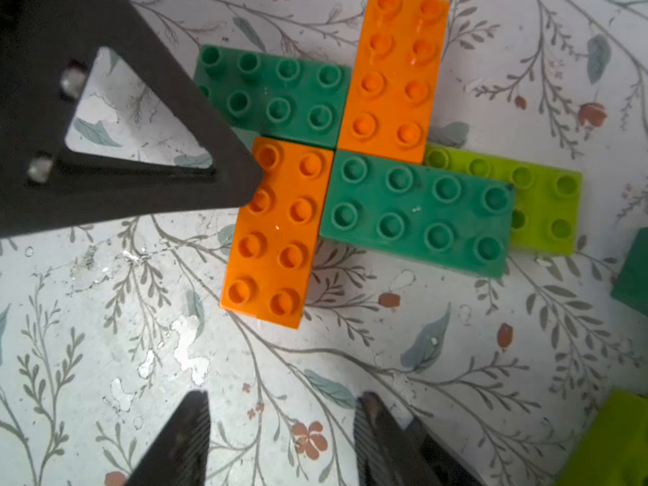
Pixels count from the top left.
Q1. If the arm must grab whichever item is horizontally nearer the right edge of the image, which does it take, the lime brick at (549,188) or the orange brick at (397,63)?
A) the lime brick
B) the orange brick
A1. A

Q2. Which way, right or left in the camera's view, would the lime brick at (549,188) move if kicked on the side turned toward the green brick at (425,214)?
A) left
B) right
A2. B

